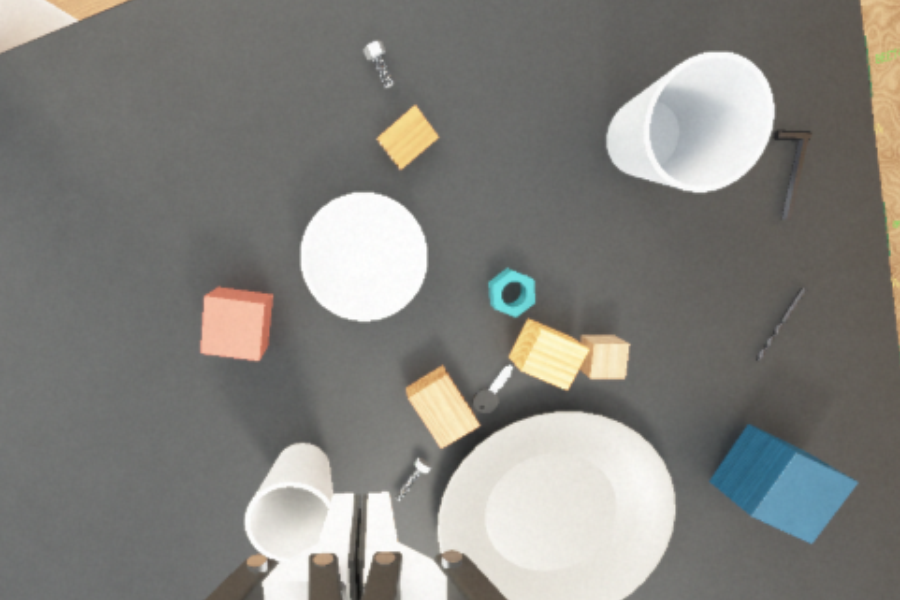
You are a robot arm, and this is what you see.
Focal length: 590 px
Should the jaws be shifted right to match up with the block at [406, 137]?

Yes.

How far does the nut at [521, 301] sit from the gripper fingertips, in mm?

Approximately 338 mm.

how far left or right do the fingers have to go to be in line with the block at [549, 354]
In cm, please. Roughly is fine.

Right by 13 cm.

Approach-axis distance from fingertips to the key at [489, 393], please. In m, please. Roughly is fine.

Approximately 0.32 m.

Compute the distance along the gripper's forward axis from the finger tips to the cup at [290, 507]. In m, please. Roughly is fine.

Approximately 0.29 m.

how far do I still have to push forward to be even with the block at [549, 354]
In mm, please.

Approximately 288 mm.

